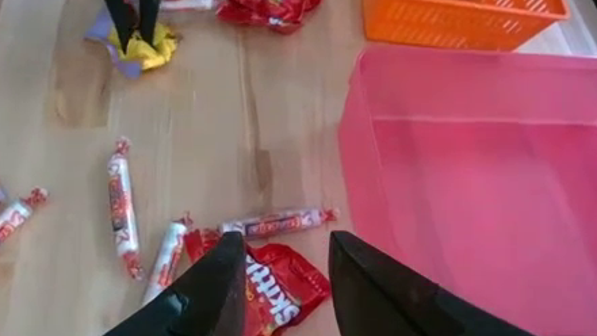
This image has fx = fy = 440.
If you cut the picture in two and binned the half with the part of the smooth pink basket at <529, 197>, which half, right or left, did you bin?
right
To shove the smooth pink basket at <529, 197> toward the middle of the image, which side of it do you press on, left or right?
right
